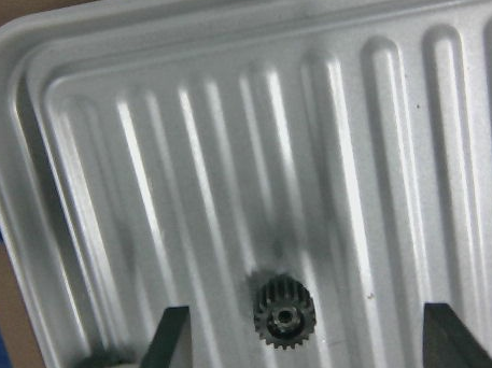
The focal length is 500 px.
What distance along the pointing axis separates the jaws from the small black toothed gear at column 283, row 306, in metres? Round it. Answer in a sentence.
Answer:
The axial distance from the jaws to the small black toothed gear at column 283, row 306 is 0.01 m.
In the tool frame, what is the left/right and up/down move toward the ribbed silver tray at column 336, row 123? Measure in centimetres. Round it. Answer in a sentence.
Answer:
In gripper coordinates, pointing the fingers straight at the ribbed silver tray at column 336, row 123 calls for a shift of 1 cm to the right and 6 cm up.
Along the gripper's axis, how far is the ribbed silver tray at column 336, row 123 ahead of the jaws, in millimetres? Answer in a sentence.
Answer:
Moving straight along its axis, the tool tip reaches the level of the ribbed silver tray at column 336, row 123 after 15 mm.
